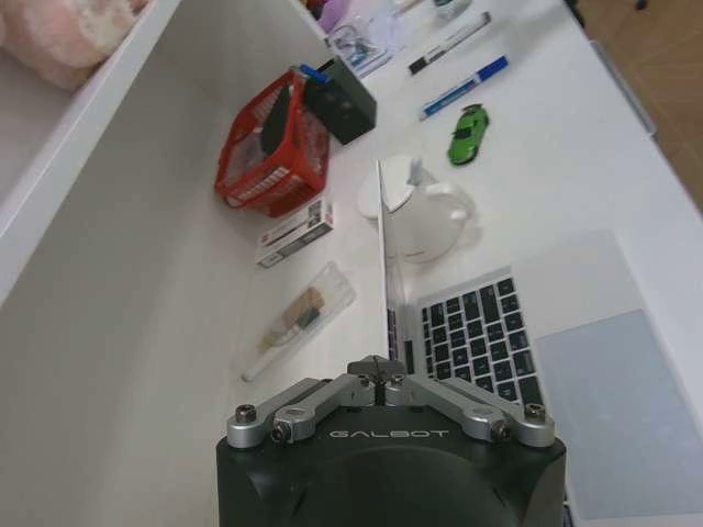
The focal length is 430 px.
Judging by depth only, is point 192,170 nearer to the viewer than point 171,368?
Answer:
no
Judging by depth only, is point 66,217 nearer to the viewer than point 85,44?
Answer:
no
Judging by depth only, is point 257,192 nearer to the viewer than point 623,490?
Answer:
no
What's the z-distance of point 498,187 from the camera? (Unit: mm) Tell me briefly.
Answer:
I'd estimate 493mm.
